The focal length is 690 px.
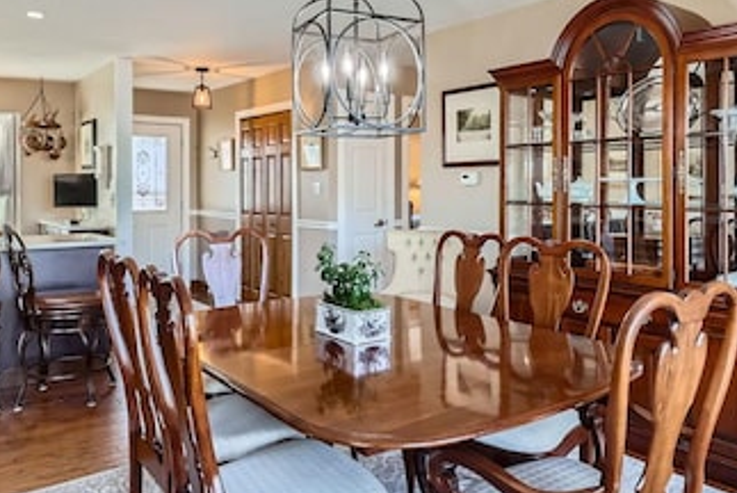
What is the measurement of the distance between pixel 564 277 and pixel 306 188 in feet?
13.5

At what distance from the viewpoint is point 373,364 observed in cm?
213

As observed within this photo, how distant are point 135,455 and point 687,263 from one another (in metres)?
2.44

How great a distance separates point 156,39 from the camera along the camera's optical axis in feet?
18.1

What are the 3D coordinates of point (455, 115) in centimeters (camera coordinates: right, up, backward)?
(62, 94, -484)

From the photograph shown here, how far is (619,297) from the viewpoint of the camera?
3.33 metres

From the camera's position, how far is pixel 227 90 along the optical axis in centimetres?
793

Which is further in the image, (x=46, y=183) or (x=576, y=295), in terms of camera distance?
(x=46, y=183)

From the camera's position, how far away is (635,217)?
11.1 feet

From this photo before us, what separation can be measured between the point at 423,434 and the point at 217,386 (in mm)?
1481

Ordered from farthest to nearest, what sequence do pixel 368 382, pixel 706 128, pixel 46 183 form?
pixel 46 183 > pixel 706 128 > pixel 368 382

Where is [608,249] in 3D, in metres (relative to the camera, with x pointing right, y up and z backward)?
(1.24, -0.01, -3.51)

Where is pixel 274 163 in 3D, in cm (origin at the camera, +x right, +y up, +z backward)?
(-92, 85, -703)

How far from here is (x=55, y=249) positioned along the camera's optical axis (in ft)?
16.2

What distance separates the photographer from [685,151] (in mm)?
3104

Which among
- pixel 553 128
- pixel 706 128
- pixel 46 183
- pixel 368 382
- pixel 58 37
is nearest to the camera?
pixel 368 382

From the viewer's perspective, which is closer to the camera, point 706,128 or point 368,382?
point 368,382

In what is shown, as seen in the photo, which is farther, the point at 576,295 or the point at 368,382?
the point at 576,295

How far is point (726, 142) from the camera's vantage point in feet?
9.93

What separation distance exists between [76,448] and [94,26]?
9.94 ft

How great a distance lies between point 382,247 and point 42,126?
3.86 m

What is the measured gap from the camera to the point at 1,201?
756cm

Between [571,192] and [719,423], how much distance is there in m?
1.33
